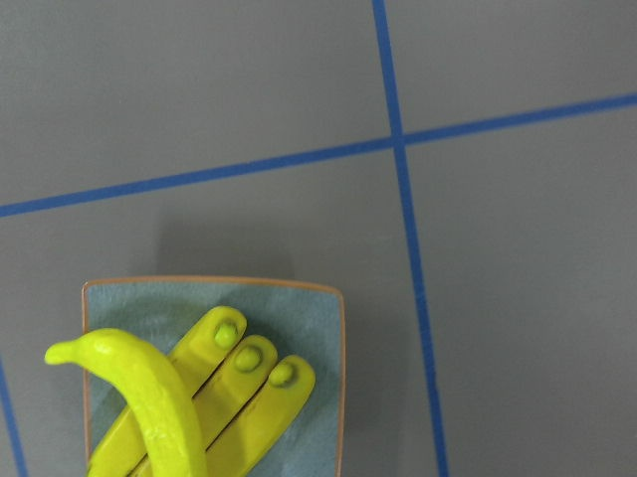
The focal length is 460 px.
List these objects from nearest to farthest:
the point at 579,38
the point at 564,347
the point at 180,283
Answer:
the point at 180,283
the point at 579,38
the point at 564,347

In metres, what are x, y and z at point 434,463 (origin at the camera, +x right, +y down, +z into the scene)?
(0.110, 0.211, 0.436)

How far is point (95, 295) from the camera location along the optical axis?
1.194ft

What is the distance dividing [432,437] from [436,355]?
80 mm

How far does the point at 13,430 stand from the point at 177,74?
0.380 m

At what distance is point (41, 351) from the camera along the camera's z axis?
44.0 cm

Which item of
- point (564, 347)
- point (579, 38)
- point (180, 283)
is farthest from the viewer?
point (564, 347)

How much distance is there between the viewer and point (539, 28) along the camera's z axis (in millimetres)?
389

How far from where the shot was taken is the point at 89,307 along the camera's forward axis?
0.366 meters

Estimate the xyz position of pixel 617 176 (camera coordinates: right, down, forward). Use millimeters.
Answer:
(260, -56, 401)

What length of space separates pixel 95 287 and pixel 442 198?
0.298 m

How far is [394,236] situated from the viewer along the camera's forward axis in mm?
414

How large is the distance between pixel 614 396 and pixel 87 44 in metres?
0.572

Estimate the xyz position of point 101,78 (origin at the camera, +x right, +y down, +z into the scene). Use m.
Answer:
(-0.193, -0.144, 0.409)

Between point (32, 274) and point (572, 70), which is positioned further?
point (32, 274)

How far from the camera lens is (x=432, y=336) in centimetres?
42.3

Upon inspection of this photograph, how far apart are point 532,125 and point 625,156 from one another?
0.085 m

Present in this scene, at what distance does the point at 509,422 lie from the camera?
42.9 centimetres

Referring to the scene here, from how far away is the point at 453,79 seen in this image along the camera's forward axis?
0.397 m

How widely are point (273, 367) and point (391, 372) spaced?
0.123 meters

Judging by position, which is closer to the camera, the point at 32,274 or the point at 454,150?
the point at 454,150

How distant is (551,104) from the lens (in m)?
0.396
